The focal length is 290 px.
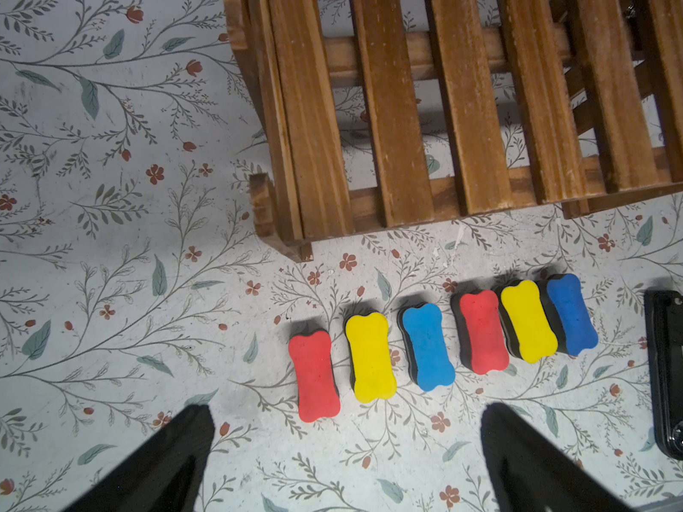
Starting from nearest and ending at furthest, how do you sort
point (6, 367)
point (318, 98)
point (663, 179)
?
point (318, 98), point (663, 179), point (6, 367)

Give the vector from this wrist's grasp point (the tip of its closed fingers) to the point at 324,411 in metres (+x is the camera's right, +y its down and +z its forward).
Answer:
(-0.015, 0.075, 0.150)

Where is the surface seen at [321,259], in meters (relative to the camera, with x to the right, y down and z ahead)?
(-0.019, 0.003, 0.275)

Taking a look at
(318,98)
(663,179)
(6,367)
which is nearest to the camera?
(318,98)

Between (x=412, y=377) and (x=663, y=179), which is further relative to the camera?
(x=412, y=377)

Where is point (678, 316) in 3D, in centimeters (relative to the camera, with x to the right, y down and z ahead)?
(32.8, 5.5, 27.9)

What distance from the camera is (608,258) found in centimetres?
30.0

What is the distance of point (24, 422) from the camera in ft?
0.792

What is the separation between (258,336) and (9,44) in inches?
13.48

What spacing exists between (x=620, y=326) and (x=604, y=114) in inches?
10.00

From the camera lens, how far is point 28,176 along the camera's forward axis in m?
0.258

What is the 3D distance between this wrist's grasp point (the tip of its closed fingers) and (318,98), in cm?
12.0

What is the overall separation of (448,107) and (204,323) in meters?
0.248

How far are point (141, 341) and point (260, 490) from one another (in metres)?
0.163

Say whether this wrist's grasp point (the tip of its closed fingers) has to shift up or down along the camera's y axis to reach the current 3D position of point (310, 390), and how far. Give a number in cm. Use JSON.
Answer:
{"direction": "down", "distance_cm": 5.7}

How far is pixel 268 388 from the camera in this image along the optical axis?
261 mm

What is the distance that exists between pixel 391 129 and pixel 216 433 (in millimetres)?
272

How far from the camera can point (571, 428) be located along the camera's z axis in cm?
28.1

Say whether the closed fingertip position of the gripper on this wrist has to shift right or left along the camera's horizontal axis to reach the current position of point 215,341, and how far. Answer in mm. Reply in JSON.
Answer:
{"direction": "left", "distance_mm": 114}

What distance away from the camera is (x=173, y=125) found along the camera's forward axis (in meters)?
0.273

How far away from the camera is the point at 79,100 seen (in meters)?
0.267

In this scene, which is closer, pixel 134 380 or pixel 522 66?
pixel 522 66

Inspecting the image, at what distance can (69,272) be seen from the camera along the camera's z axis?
0.254 meters

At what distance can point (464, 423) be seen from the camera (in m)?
0.273

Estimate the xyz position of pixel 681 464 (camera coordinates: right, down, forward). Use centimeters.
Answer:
(34.4, 19.7, 28.8)

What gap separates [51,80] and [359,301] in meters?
0.346

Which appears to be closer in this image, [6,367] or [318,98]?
[318,98]
